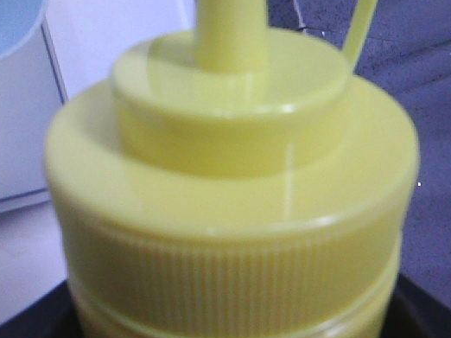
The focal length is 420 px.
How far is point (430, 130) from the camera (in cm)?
49.2
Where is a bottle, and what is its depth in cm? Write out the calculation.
Pixel: (232, 176)
Opposite edges: (47, 170), (416, 170)
Apparent size = 416 - 47 = 369 px
True size ≈ 5.5 cm
Depth = focal length * true size / apparent size = 420 * 5.5 / 369 = 6.3 cm
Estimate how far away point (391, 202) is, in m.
0.060
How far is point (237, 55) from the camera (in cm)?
6.3
